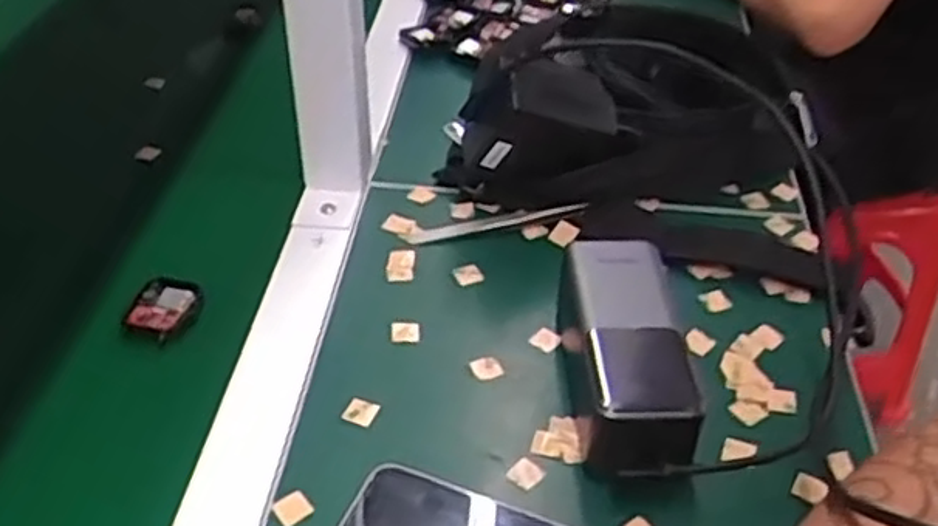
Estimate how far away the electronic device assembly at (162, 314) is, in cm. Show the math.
Opposite edges: (186, 281), (159, 343)
True size ≈ 3.9 cm
Size in pixels = √((186 - 159)² + (343 - 281)²) = 68 px
Focal length ≈ 930 px
Depth = focal length · true size / size in pixels = 930 · 3.9 / 68 = 53.3 cm
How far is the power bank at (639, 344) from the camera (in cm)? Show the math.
Opposite edges: (597, 240), (653, 471)
True size ≈ 12.4 cm
Size in pixels = √((653 - 597)² + (471 - 240)²) = 238 px
Depth = focal length · true size / size in pixels = 930 · 12.4 / 238 = 48.5 cm
